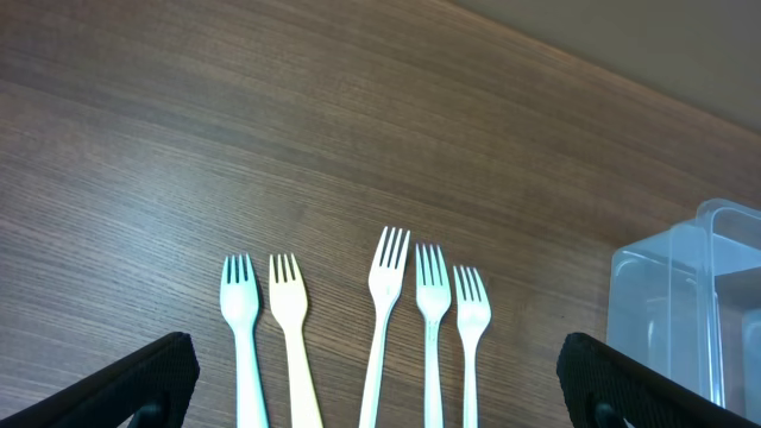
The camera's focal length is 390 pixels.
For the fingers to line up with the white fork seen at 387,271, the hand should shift 0.2 in to the right.
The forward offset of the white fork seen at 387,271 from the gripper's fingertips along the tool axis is 7.2 in.
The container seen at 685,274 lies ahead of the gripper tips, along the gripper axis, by 6.2 in.
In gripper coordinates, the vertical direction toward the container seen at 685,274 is down.
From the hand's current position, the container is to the right.
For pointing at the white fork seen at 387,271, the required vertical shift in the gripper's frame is down.
